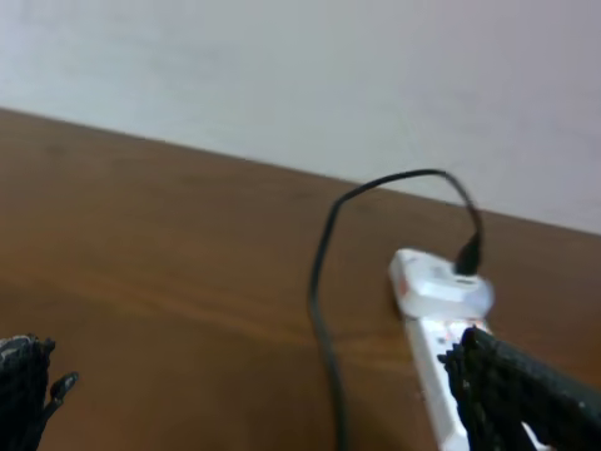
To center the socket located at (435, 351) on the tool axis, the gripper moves 14.7 centimeters to the right and 14.6 centimeters down.
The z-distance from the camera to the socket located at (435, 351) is 30.9 centimeters.
